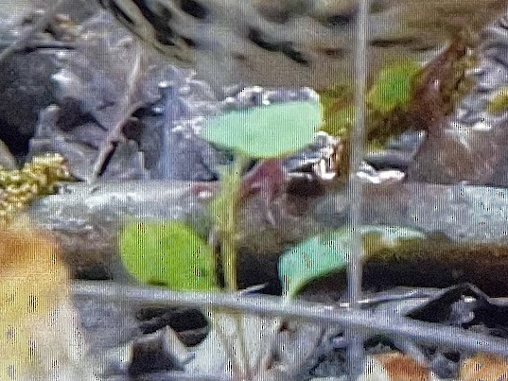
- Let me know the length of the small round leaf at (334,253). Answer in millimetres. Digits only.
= 21
